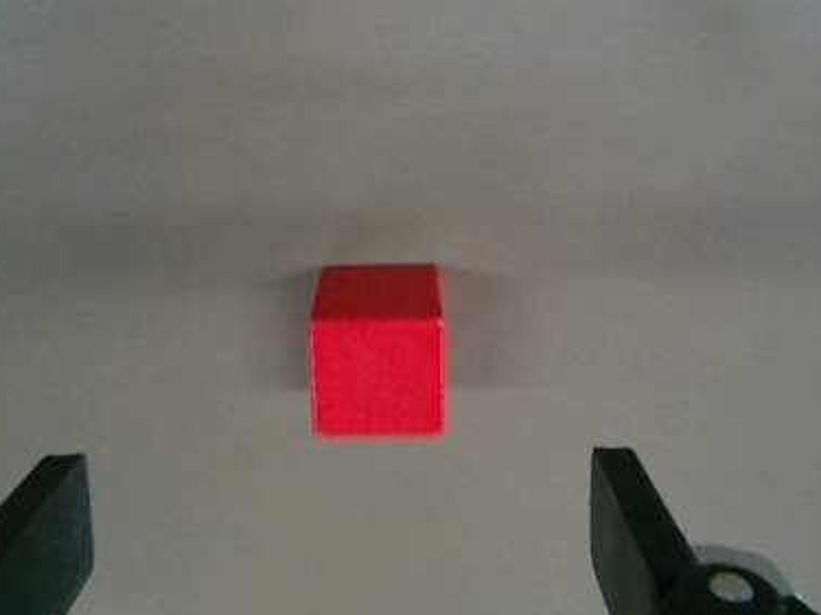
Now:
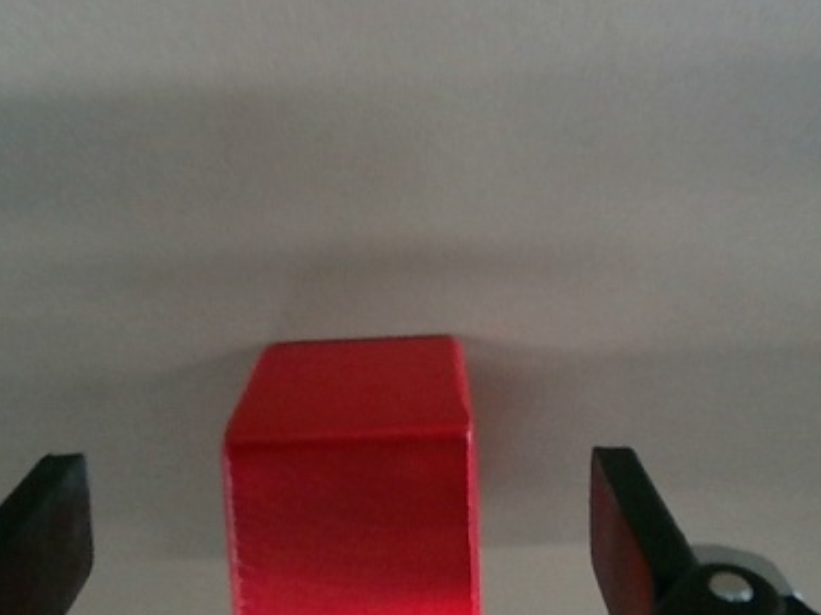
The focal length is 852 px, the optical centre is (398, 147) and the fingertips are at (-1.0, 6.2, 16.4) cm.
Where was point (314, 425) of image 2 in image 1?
[357, 315]
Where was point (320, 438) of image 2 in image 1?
[361, 322]
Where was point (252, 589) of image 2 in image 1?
[323, 399]
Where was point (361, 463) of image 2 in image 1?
[384, 337]
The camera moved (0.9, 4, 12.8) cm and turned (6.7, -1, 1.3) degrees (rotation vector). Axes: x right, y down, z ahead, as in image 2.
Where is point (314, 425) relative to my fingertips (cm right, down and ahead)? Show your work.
Same point in image 1: (357, 315)
Lens distortion: small
Without the rotation = (357, 315) rotated by (-6.7, 1, -1.3) degrees = (376, 422)
Shift in x = 376 - 314 = 62 px
Pixels from centre = 376 - 398 = -22 px
Depth = (focal length · move right - pixels from centre · move ahead) / shift = (852 · 0.9 - (-22) · 12.8) / 62 = (766.8 - (-281.6)) / 62 = 1048.4 / 62 = 16.9 cm
Right of the camera = (x - centre x) · depth / focal length = (314 - 398) · 16.9 / 852 = -1.7 cm
Down from the camera = (y - centre y) · depth / focal length = (425 - 147) · 16.9 / 852 = 5.5 cm
From the fingertips = (right, down, depth) - fingertips = (-1.7, 5.5, 16.9) - (-1.0, 6.2, 16.4) = (-0.7, -0.7, 0.5) cm
Between the fingers? maybe
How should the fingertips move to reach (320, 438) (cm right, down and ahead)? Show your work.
Same point in image 1: (361, 322)
Lens distortion: small
Without the rotation = (361, 322) rotated by (-6.7, 1, -1.3) degrees = (380, 429)
Shift in x = 380 - 320 = 60 px
Pixels from centre = 380 - 398 = -18 px
Depth = (focal length · move right - pixels from centre · move ahead) / shift = (852 · 0.9 - (-18) · 12.8) / 60 = (766.8 - (-230.4)) / 60 = 997.2 / 60 = 16.6 cm
Right of the camera = (x - centre x) · depth / focal length = (320 - 398) · 16.6 / 852 = -1.5 cm
Down from the camera = (y - centre y) · depth / focal length = (438 - 147) · 16.6 / 852 = 5.7 cm
From the fingertips = (right, down, depth) - fingertips = (-1.5, 5.7, 16.6) - (-1.0, 6.2, 16.4) = (-0.5, -0.5, 0.2) cm
Between the fingers? yes
